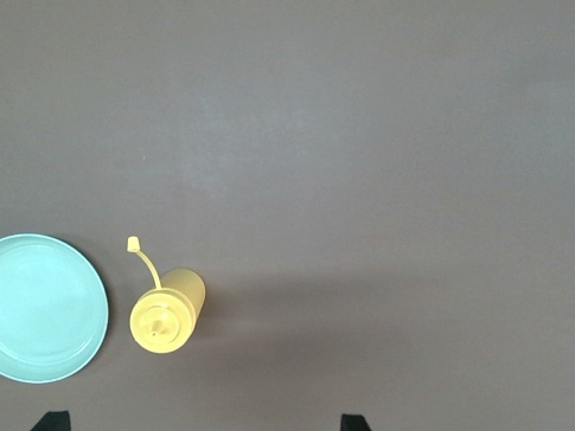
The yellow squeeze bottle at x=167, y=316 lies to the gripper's left.
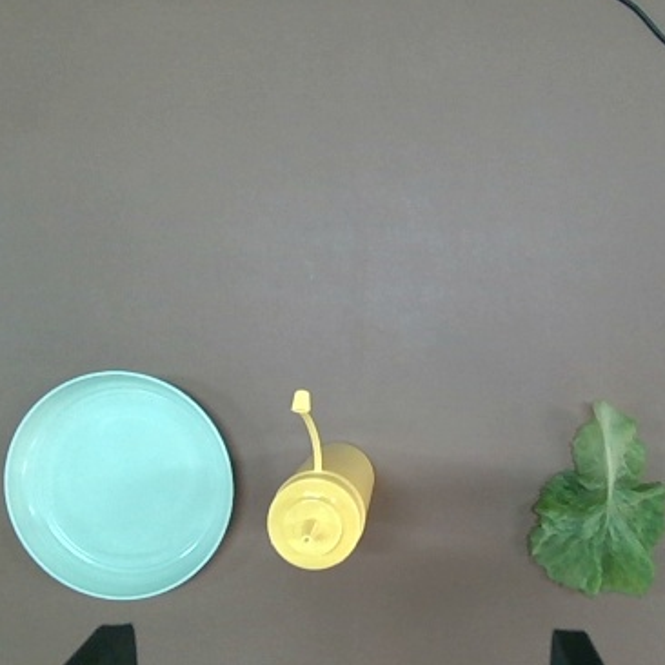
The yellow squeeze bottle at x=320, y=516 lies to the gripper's left.
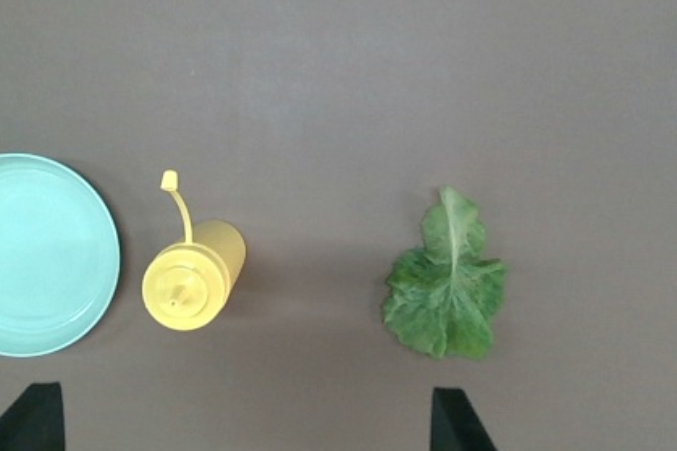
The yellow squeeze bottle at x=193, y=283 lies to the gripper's left.
